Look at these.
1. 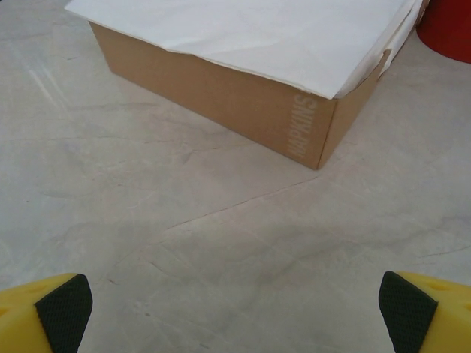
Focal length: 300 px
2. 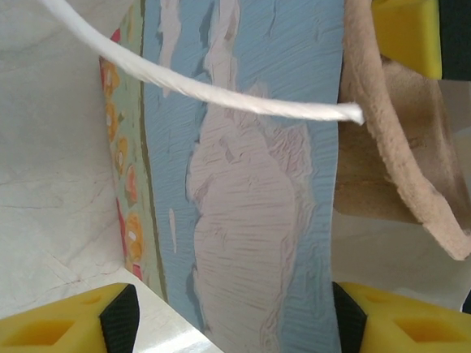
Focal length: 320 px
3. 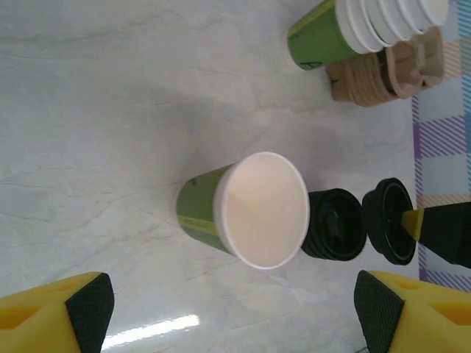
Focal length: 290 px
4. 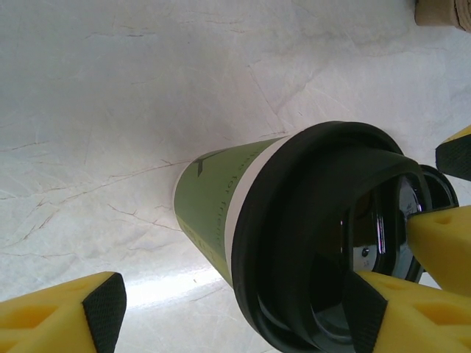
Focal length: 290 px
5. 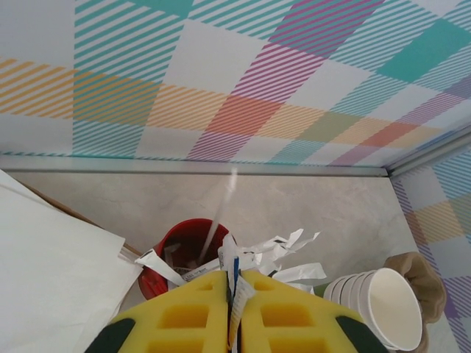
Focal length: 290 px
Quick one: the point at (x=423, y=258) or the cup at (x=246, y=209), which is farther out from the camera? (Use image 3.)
I'd go with the point at (x=423, y=258).

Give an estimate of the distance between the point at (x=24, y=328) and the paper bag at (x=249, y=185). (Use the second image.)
I'd say 6.5 centimeters.

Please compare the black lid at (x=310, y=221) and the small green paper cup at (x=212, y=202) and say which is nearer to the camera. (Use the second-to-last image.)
The black lid is nearer.

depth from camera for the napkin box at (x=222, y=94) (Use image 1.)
The napkin box at (x=222, y=94) sits about 18.5 centimeters away.

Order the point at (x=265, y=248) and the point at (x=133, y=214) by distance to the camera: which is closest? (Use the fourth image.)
the point at (x=265, y=248)

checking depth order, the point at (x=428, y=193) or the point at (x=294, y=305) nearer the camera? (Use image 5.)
The point at (x=294, y=305).

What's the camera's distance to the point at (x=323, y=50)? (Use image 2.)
7.5 centimeters, roughly.

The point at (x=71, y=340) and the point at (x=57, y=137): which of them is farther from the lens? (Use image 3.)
My answer is the point at (x=57, y=137).

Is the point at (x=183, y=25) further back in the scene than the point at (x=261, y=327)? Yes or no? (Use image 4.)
yes

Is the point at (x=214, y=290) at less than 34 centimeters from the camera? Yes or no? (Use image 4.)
yes

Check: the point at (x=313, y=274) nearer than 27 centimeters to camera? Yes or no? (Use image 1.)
yes

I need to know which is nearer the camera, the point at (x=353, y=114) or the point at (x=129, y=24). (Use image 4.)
The closer one is the point at (x=129, y=24).

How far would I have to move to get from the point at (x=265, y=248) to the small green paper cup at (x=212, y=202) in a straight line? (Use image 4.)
Somewhere around 3.8 centimeters.

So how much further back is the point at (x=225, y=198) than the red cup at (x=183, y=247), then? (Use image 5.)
Just about 10.5 centimeters.

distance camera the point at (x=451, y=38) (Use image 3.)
Somewhere near 66.0 centimeters.

